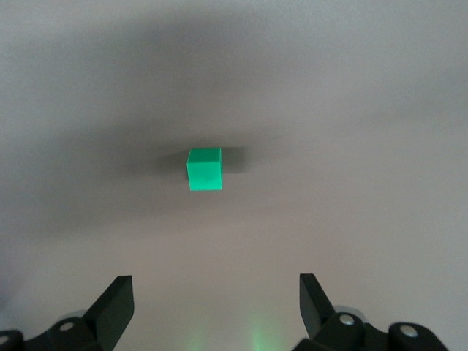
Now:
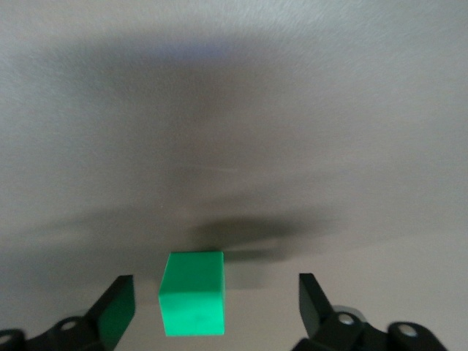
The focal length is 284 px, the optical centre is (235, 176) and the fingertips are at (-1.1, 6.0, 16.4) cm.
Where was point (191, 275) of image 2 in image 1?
[204, 156]
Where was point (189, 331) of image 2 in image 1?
[202, 187]
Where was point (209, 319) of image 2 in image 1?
[213, 179]
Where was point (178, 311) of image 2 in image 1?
[196, 173]
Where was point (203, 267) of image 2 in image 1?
[209, 153]
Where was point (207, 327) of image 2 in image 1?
[212, 184]
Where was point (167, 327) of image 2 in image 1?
[191, 183]
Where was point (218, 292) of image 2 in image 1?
[219, 161]
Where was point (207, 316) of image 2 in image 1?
[212, 177]
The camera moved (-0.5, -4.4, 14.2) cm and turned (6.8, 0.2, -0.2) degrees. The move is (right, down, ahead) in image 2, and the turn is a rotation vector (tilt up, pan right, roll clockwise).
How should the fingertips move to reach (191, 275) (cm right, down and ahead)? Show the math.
Same point in image 1: (204, 156)
Lens distortion: small
With the camera's turn undone = (204, 156) rotated by (-6.8, -0.2, 0.2) degrees = (203, 190)
Parallax in y = 190 - 275 = -85 px
Pixels from centre = 190 - 176 = 14 px
Depth = (focal length * move down - pixels from centre * move ahead) / parallax = (284 * (-4.4) - 14 * 14.2) / (-85) = (-1249.6 - 198.8) / (-85) = -1448.4 / (-85) = 17.0 cm
Right of the camera = (x - centre x) * depth / focal length = (191 - 235) * 17.0 / 284 = -2.6 cm
Down from the camera = (y - centre y) * depth / focal length = (275 - 176) * 17.0 / 284 = 5.9 cm
Offset = (right, down, depth) - fingertips = (-2.6, 5.9, 17.0) - (-1.1, 6.0, 16.4) = (-1.5, -0.1, 0.6) cm
Between the fingers? maybe
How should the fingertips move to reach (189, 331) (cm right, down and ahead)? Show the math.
Same point in image 1: (202, 187)
Lens distortion: small
With the camera's turn undone = (202, 187) rotated by (-6.8, -0.2, 0.2) degrees = (201, 221)
Parallax in y = 221 - 331 = -110 px
Pixels from centre = 221 - 176 = 45 px
Depth = (focal length * move down - pixels from centre * move ahead) / parallax = (284 * (-4.4) - 45 * 14.2) / (-110) = (-1249.6 - 639) / (-110) = -1888.6 / (-110) = 17.2 cm
Right of the camera: about -2.9 cm
Down from the camera: about 9.5 cm
Offset = (right, down, depth) - fingertips = (-2.9, 9.5, 17.2) - (-1.1, 6.0, 16.4) = (-1.8, 3.5, 0.8) cm
Between the fingers? no
